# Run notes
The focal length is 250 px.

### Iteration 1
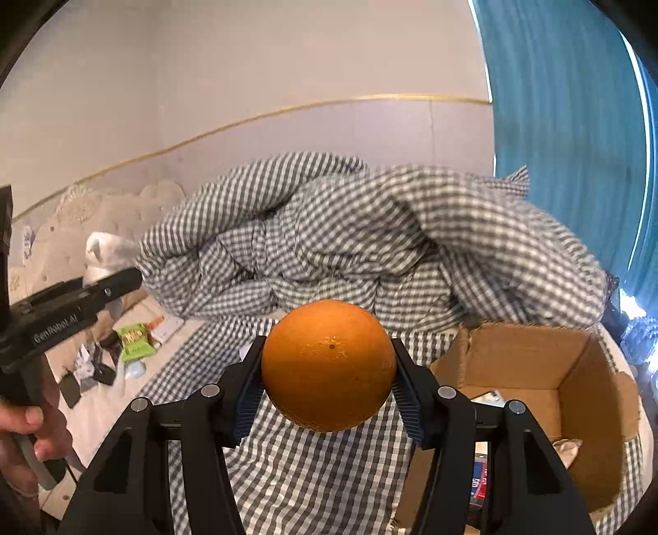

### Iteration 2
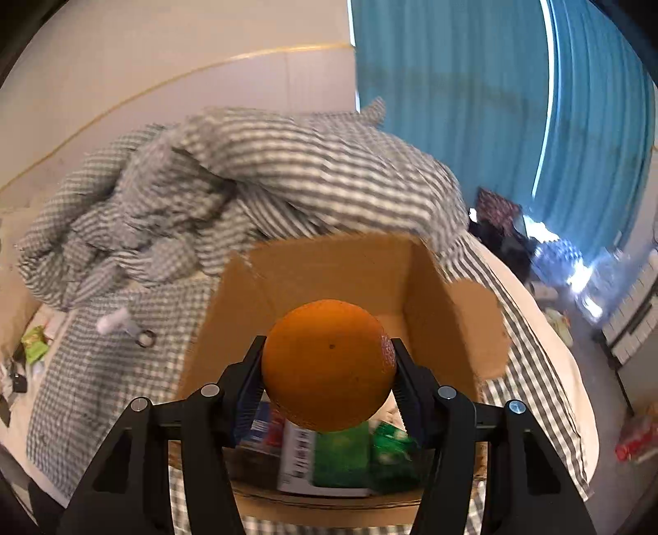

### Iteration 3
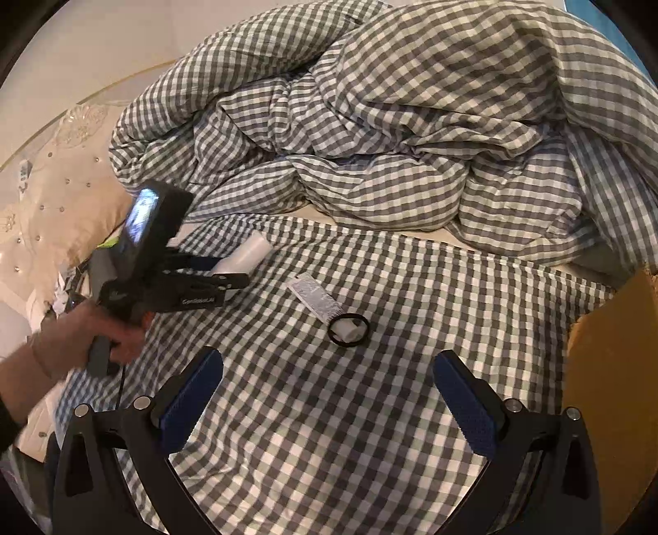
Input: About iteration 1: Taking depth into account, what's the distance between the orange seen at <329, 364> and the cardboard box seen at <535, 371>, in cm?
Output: They're about 43.3 centimeters apart.
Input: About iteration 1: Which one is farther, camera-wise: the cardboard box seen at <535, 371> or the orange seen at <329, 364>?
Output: The cardboard box, by depth.
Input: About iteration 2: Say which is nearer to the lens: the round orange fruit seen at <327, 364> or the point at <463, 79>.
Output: That's the round orange fruit seen at <327, 364>.
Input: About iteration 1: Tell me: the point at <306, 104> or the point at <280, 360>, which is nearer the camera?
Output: The point at <280, 360> is nearer the lens.
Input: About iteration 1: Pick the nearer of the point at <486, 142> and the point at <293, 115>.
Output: It's the point at <486, 142>.
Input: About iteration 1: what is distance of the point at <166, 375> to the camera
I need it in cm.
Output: Estimated at 47.6 centimeters.
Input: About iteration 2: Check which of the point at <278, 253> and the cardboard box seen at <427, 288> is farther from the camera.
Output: The point at <278, 253>.
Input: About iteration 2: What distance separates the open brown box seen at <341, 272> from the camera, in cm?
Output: It's roughly 34.9 centimeters from the lens.
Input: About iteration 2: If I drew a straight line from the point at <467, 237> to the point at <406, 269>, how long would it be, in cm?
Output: Around 26.1 centimeters, point to point.
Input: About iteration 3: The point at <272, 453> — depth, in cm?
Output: 18.1 centimeters from the camera.
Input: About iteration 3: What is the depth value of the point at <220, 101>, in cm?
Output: Somewhere near 32.5 centimeters.
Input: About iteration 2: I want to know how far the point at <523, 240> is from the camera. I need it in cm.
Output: The camera is 148.2 centimeters from the point at <523, 240>.
